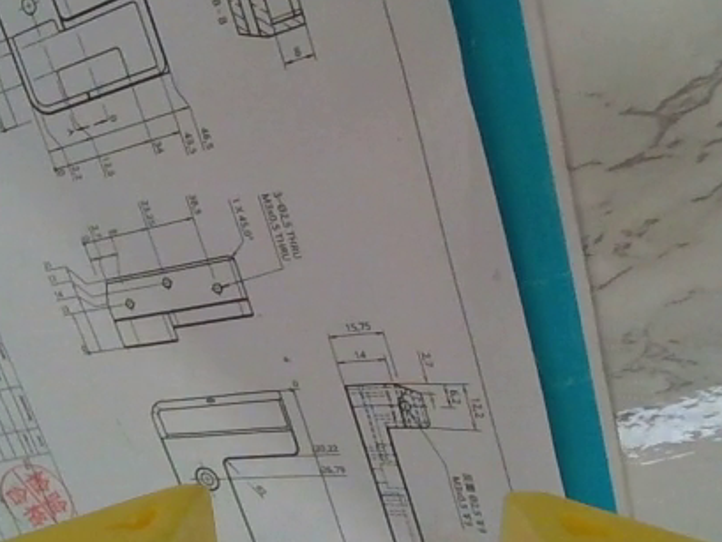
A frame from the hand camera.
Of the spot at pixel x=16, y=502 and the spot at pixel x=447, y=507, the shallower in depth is the spot at pixel x=447, y=507.
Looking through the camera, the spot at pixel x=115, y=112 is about 157 millimetres away.
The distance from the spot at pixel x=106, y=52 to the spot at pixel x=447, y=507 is 129 millimetres.
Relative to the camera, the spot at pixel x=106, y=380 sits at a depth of 190 millimetres.
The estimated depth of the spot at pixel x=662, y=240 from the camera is 122 millimetres.
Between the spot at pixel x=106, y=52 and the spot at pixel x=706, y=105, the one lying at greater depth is the spot at pixel x=106, y=52.
